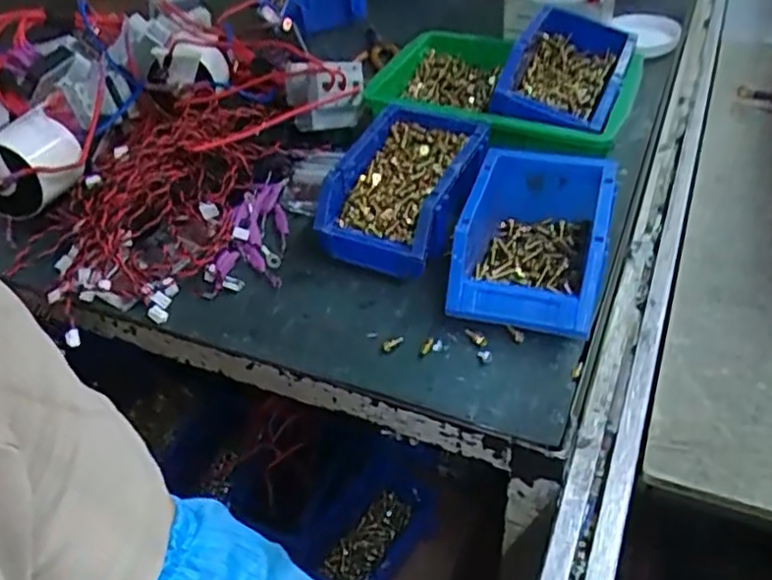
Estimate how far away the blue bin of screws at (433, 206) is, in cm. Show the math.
Endpoints: (432, 112), (364, 269)
Physical size ≈ 15.3 cm
Apparent size = sqrt((432 - 364)^2 + (269 - 112)^2) = 171 px
Focal length ≈ 670 px
Depth = focal length * physical size / apparent size = 670 * 15.3 / 171 = 59.9 cm
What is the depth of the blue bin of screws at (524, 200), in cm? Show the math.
Endpoints: (544, 152), (518, 327)
Physical size ≈ 14.4 cm
Apparent size = sqrt((544 - 518)^2 + (327 - 152)^2) = 177 px
Depth = focal length * physical size / apparent size = 670 * 14.4 / 177 = 54.5 cm
